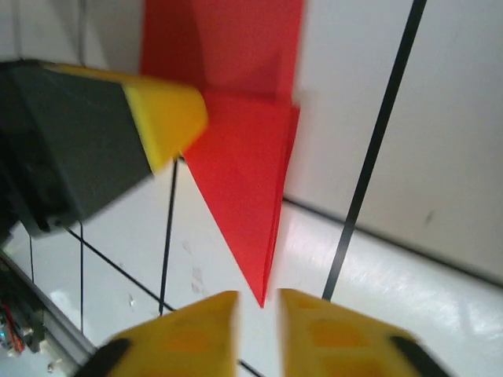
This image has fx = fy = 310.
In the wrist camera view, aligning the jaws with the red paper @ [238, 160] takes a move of 0.3 inches to the left and 0.8 inches up.
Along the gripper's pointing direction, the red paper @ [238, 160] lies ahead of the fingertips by 2.7 inches.
